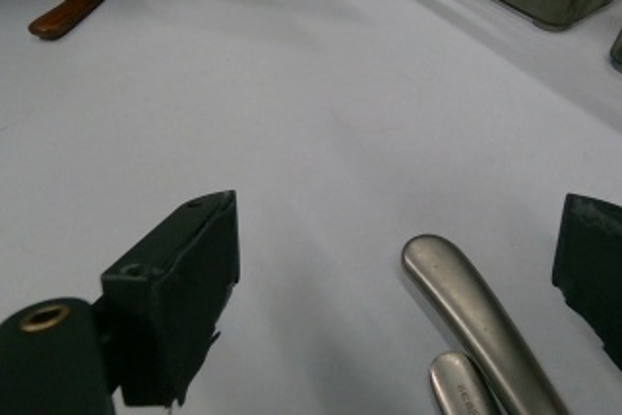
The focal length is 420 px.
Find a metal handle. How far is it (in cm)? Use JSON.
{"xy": [440, 270], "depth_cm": 12.6}
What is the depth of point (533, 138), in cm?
15.9
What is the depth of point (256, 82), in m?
0.190
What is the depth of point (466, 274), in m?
0.125
